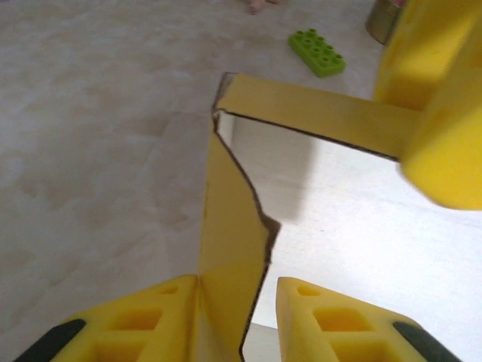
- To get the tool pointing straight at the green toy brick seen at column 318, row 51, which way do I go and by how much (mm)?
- The alignment correction needed for the green toy brick seen at column 318, row 51 in the gripper's own frame is 81 mm right and 61 mm up.
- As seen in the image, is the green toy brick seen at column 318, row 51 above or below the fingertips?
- In the image, the green toy brick seen at column 318, row 51 is above the fingertips.
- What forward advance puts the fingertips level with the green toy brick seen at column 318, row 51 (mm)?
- The forward offset of the green toy brick seen at column 318, row 51 from the gripper's fingertips along the approach axis is 260 mm.
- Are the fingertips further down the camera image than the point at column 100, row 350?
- No.
